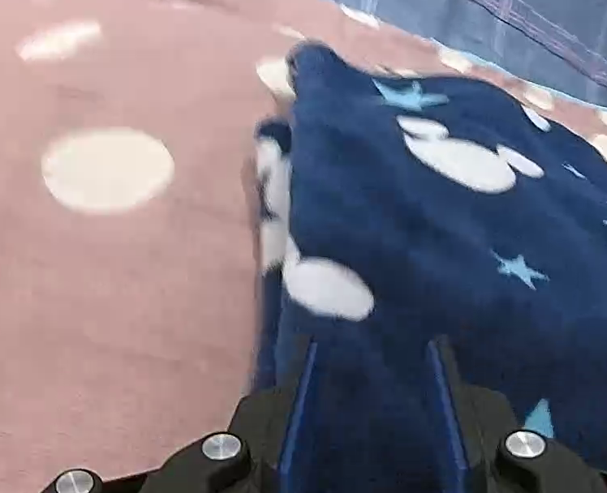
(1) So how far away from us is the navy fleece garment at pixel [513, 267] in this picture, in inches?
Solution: 8.0 inches
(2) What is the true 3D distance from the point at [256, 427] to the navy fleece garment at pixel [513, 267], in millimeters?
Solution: 155 millimeters
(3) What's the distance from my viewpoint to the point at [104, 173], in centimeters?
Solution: 23.5 centimeters
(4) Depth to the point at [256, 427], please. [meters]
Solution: 0.088 meters
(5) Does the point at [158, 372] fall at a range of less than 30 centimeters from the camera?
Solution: Yes
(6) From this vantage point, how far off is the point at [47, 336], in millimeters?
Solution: 165 millimeters
